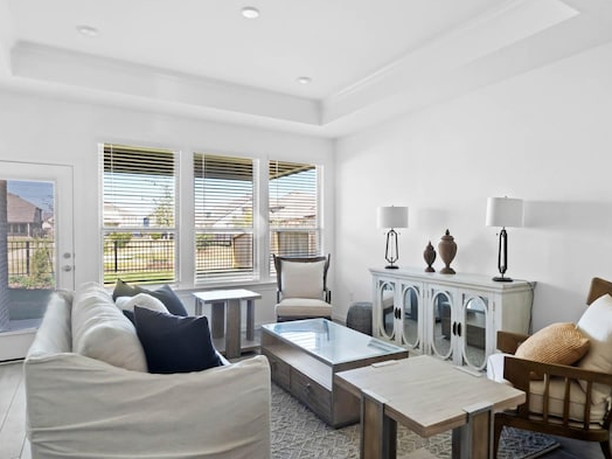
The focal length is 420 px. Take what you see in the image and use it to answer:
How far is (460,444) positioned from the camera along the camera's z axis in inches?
73.7

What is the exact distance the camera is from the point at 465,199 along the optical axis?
4107mm

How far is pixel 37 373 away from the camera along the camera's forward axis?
168 centimetres

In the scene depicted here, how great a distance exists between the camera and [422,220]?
4.64 metres

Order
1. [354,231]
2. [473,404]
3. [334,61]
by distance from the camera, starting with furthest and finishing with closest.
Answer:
1. [354,231]
2. [334,61]
3. [473,404]

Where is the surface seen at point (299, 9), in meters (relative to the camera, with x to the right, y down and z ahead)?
(-0.04, -1.60, 3.09)

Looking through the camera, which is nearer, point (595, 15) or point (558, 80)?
point (595, 15)

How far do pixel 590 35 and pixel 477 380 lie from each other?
252 cm

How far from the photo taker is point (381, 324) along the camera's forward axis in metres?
4.54

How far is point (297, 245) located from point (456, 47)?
3339 mm

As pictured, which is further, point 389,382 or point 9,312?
point 9,312

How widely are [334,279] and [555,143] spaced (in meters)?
3.52

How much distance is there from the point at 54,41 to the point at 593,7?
4107 millimetres

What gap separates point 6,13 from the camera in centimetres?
324

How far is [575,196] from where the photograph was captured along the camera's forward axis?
3.17 m

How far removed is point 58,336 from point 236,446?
41.4 inches

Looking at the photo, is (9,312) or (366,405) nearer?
(366,405)

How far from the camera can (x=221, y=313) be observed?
15.4ft

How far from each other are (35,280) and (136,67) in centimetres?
235

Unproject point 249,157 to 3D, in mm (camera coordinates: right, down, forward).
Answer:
(-722, -931, 5488)

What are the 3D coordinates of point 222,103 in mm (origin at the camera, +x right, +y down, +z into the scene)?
(-902, -1373, 4664)

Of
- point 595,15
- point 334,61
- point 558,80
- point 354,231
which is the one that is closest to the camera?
point 595,15

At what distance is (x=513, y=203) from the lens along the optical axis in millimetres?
3335
